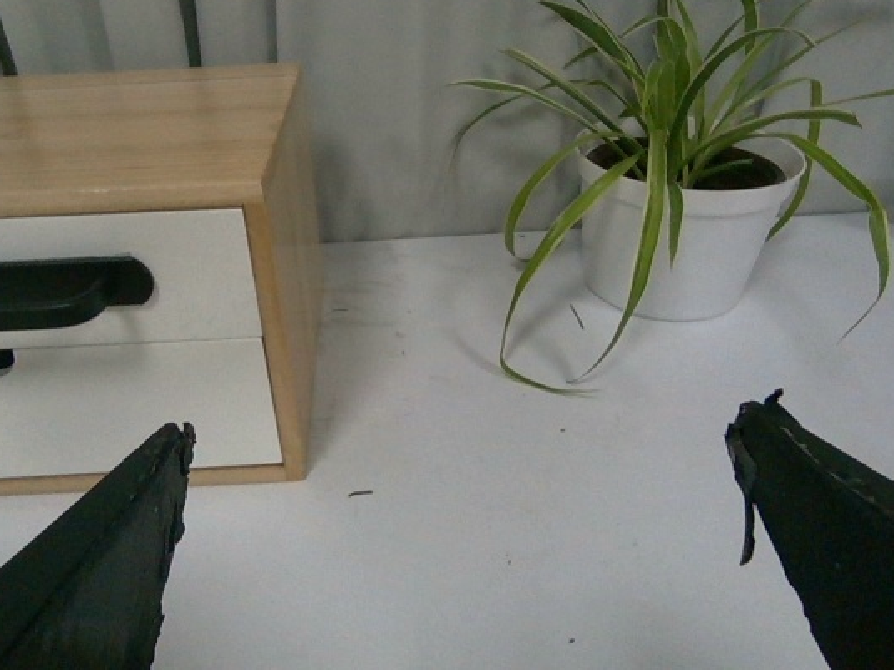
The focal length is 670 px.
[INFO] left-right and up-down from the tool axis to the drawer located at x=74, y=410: Left by 19.1cm / down by 19.9cm
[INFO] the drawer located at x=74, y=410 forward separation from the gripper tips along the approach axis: 22.8cm
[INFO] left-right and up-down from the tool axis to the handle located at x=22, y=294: Left by 18.6cm / down by 10.3cm
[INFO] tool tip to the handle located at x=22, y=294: 29.5cm
